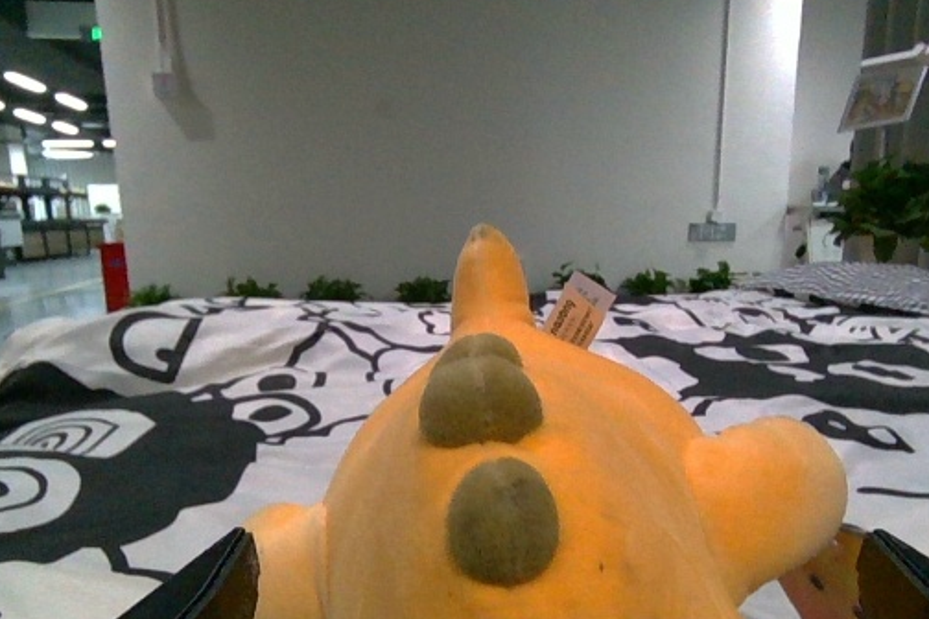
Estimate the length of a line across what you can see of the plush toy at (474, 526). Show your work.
Actual size ≈ 16.9 cm
Edge pixels: (247, 526), (837, 526)
Size in the image = 837 - 247 = 590 px
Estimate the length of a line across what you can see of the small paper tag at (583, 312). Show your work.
Actual size ≈ 2.1 cm
Edge pixels: (557, 298), (601, 322)
Size in the image = √((601 - 557)² + (322 - 298)²) = 50 px
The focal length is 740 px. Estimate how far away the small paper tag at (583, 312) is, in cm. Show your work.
Distance from the camera = focal length · actual size / size in the image = 740 · 2.1 / 50 = 31.1 cm
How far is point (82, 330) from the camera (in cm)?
70.0
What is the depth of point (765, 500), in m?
0.192
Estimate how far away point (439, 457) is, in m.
0.126
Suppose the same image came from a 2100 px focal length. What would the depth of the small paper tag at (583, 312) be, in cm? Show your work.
Distance from the camera = focal length · actual size / size in the image = 2100 · 2.1 / 50 = 88.2 cm
